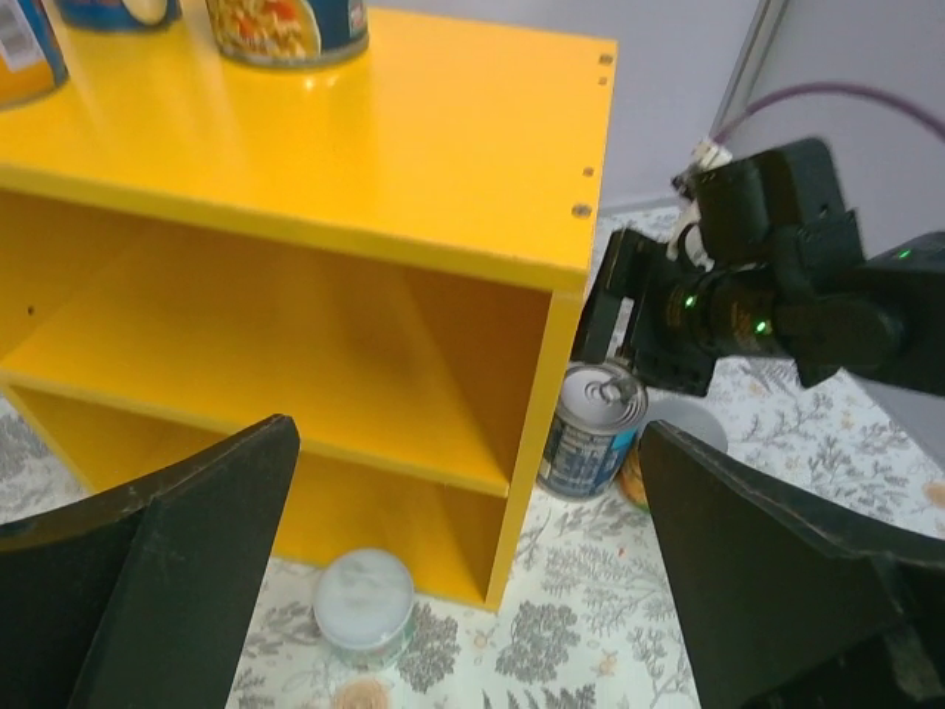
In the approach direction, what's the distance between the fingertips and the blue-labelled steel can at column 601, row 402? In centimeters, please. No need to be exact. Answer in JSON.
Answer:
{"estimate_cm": 20}
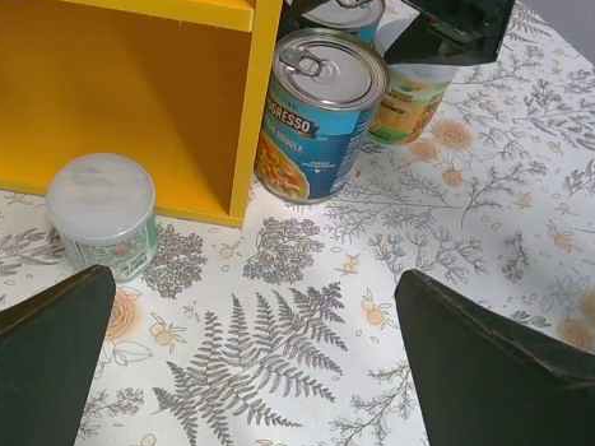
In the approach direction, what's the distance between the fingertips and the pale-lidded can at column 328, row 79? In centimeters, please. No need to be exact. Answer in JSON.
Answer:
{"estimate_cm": 22}
